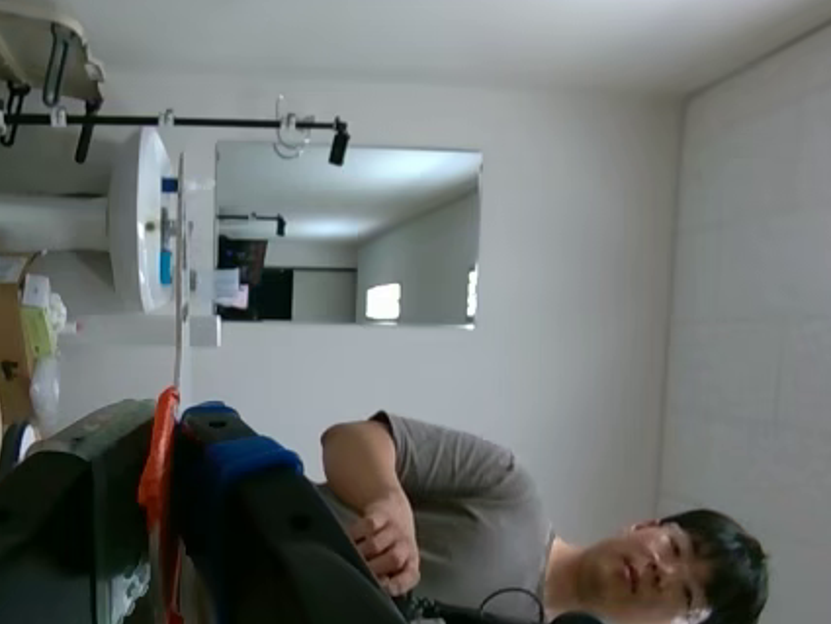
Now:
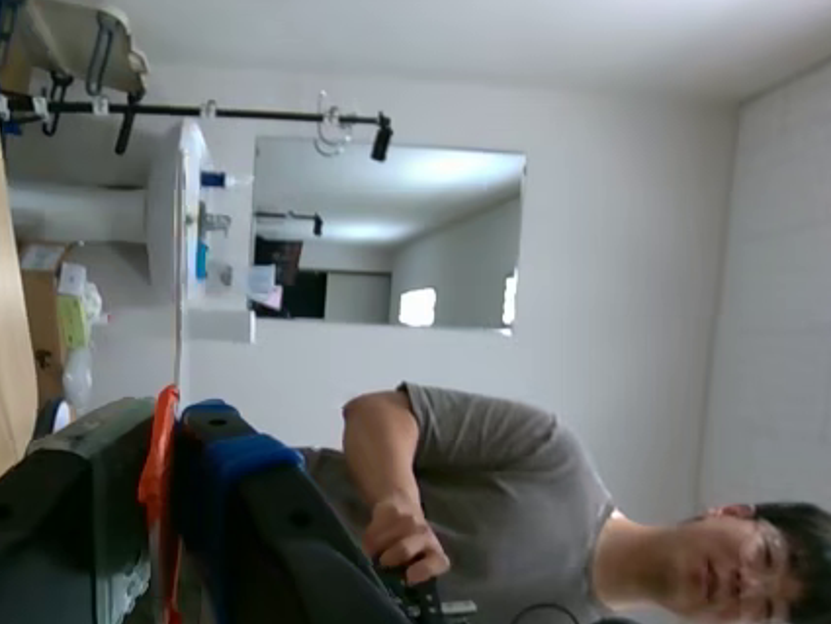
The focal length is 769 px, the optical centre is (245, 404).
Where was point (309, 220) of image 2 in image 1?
[272, 220]
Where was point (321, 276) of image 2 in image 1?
[287, 274]
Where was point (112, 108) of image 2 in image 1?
[70, 119]
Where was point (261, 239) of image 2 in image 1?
[224, 239]
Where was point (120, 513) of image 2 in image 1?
on the gripper
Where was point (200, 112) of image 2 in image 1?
[158, 121]
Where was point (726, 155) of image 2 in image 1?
[675, 148]
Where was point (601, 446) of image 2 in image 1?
[565, 436]
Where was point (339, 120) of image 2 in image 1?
[296, 125]
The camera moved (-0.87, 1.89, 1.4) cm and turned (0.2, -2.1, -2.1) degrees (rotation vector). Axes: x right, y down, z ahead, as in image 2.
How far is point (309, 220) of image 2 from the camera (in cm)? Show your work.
Match in image 1: (272, 220)
Lens distortion: small
With the camera's turn undone = (272, 220) rotated by (-0.2, 2.1, 2.1) degrees = (307, 224)
Shift in y = 224 - 220 = 4 px, too small to triangulate
Estimated depth ~ 256.5 cm
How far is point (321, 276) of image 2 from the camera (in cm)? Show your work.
Match in image 1: (287, 274)
Lens distortion: small
With the camera's turn undone = (287, 274) rotated by (-0.2, 2.1, 2.1) degrees = (320, 279)
Shift in y = 279 - 276 = 3 px, too small to triangulate
Estimated depth ~ 259.1 cm
